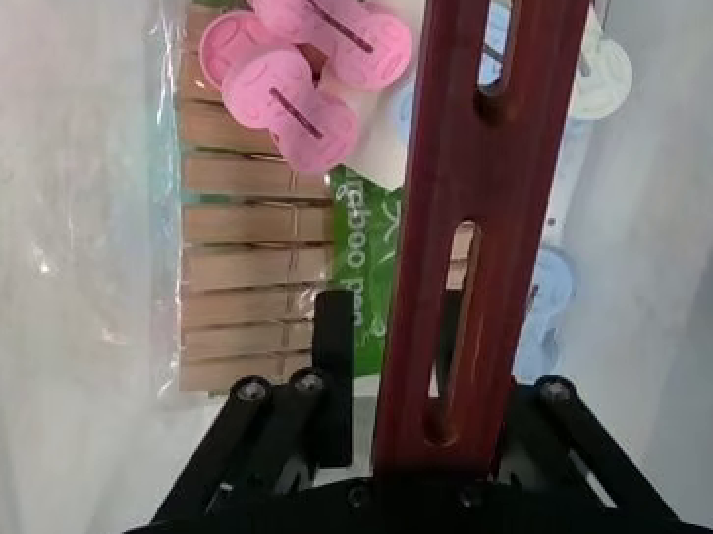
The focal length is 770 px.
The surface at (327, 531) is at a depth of 11.9 cm.
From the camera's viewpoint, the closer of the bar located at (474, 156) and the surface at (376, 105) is the bar located at (474, 156).
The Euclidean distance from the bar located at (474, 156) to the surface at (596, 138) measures 17.0 cm.
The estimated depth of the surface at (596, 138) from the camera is 26.3 cm.
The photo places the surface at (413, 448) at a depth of 13.3 cm.
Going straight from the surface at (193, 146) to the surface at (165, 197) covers 2.0 cm.
